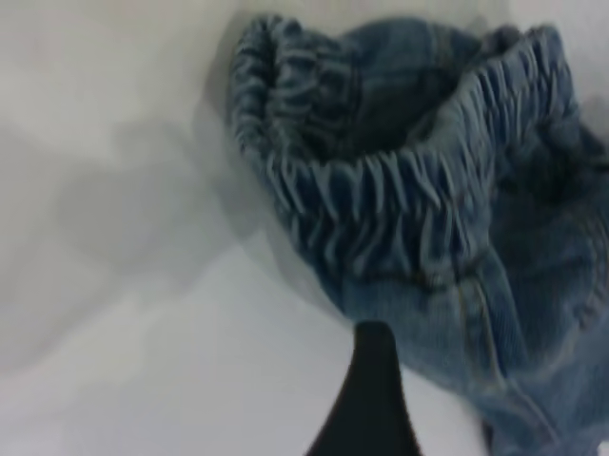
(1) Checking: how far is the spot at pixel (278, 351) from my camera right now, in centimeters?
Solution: roughly 27.2 cm
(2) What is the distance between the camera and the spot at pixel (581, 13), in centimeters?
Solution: roughly 38.2 cm
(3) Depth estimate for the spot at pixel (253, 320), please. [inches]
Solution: roughly 10.2 in
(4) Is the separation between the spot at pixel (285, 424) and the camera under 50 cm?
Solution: yes
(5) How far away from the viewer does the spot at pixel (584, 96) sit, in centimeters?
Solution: roughly 41.1 cm
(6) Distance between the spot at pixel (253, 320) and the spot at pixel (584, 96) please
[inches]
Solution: roughly 11.7 in
